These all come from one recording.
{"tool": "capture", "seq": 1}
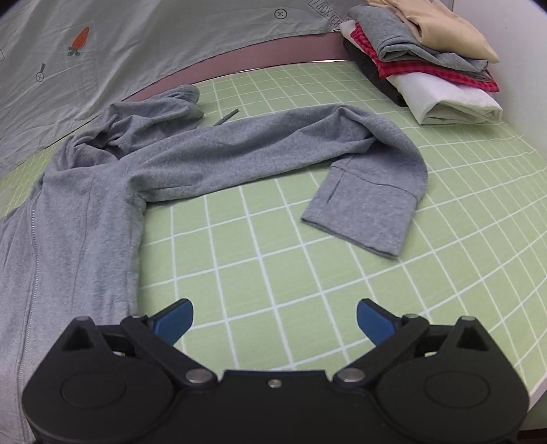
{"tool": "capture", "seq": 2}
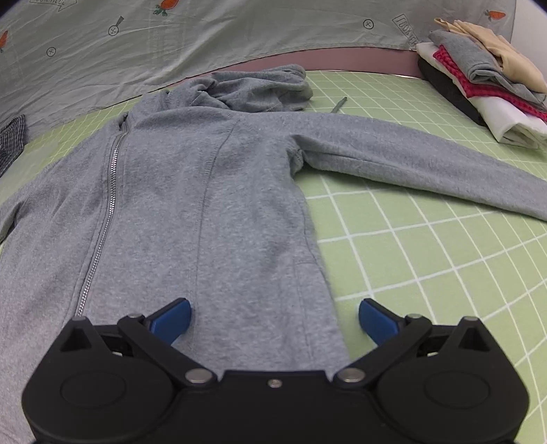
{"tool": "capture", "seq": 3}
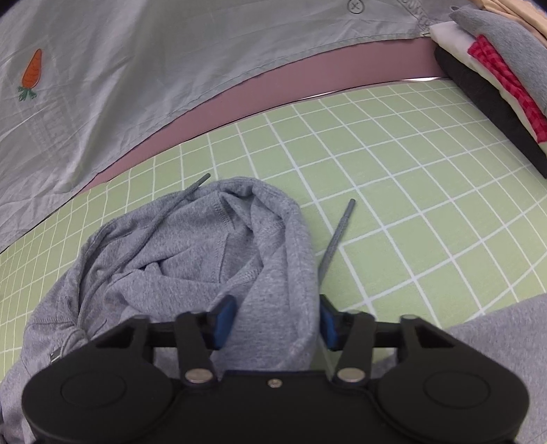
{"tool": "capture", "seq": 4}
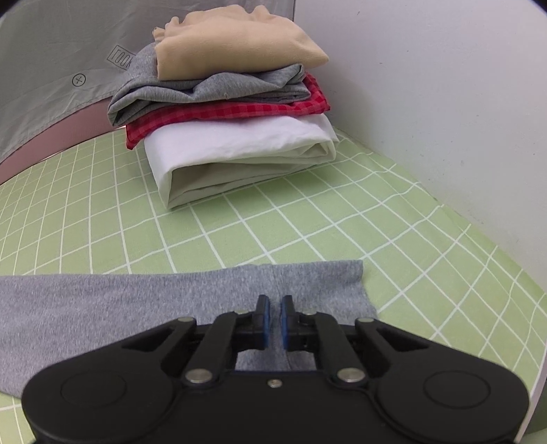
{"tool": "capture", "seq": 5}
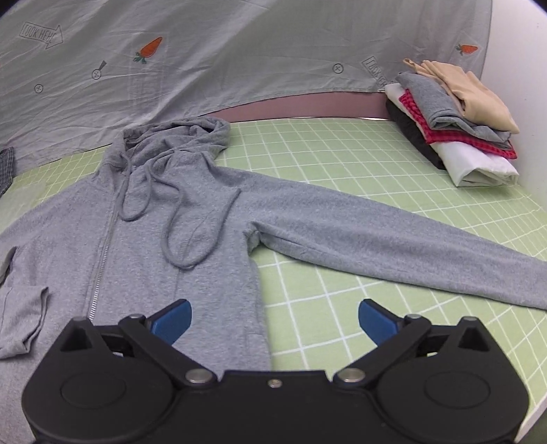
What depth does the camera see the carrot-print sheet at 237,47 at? 17.3 inches.
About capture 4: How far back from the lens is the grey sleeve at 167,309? The grey sleeve at 167,309 sits about 6.7 inches away.
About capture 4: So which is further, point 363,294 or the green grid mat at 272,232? Farther: the green grid mat at 272,232
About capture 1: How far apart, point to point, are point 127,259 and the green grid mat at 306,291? About 6.3 inches.
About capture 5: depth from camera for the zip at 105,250 10.1 inches.
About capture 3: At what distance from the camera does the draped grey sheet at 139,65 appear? Estimated at 9.6 inches.
